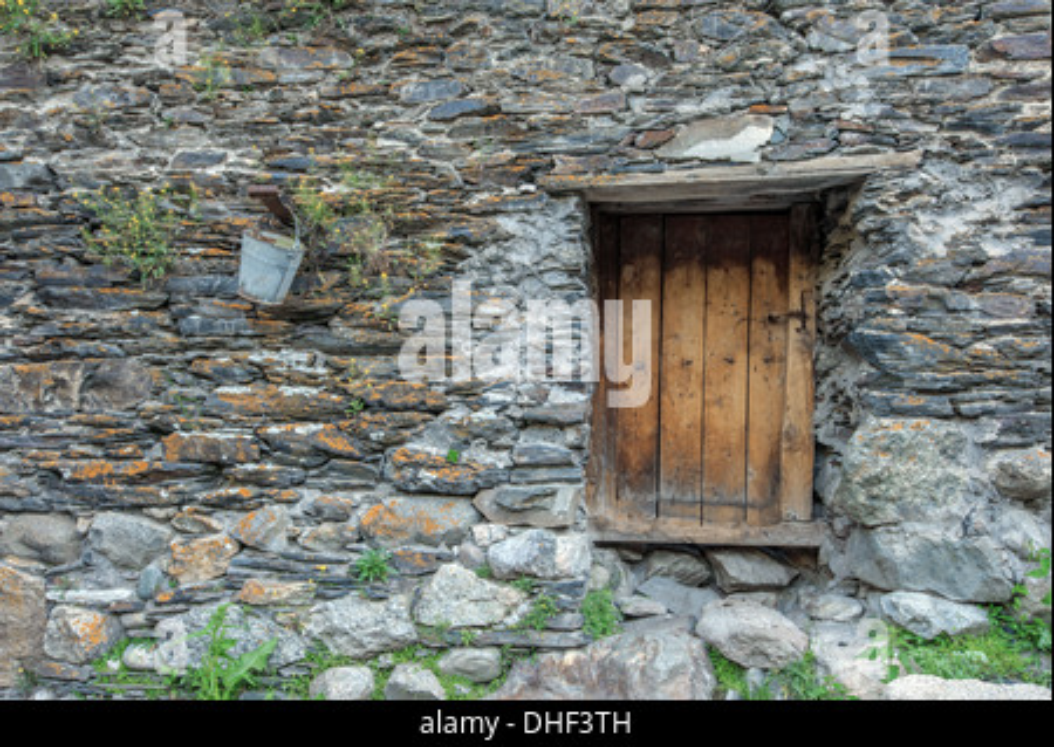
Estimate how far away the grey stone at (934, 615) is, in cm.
222.7
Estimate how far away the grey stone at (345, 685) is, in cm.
231.8
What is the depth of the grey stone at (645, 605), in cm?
257.2
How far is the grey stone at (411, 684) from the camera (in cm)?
230.5
